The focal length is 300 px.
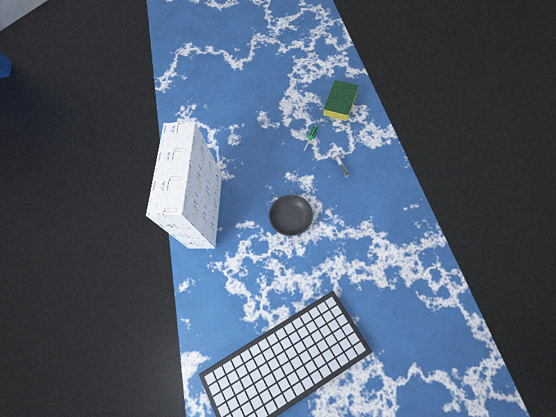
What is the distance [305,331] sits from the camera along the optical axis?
1.908 feet

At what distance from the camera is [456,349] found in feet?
1.862

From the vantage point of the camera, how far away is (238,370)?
564 millimetres

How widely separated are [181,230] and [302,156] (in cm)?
34.9

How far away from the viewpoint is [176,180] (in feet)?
1.679

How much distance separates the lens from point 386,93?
5.858 feet

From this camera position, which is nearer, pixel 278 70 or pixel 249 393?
pixel 249 393

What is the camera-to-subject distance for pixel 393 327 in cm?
58.9

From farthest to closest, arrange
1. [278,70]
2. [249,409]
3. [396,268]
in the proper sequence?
[278,70] → [396,268] → [249,409]

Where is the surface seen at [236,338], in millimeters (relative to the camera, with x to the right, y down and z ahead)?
(-82, 257, 600)

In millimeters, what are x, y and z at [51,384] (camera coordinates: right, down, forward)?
(-974, 758, 1308)

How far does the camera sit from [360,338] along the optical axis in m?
0.573

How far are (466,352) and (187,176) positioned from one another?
23.56 inches

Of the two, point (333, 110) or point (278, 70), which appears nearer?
point (333, 110)

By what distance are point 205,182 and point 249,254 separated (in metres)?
0.182

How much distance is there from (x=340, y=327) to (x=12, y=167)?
208.8 cm

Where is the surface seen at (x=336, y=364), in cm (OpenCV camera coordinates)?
(10.6, 28.6, 55.6)

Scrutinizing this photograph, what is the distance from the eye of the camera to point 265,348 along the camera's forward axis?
57.5 centimetres

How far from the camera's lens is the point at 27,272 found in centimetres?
151.2

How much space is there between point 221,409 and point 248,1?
3.687 feet

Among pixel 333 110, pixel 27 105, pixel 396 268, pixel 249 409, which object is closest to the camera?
pixel 249 409

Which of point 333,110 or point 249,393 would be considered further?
point 333,110

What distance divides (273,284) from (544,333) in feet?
4.332
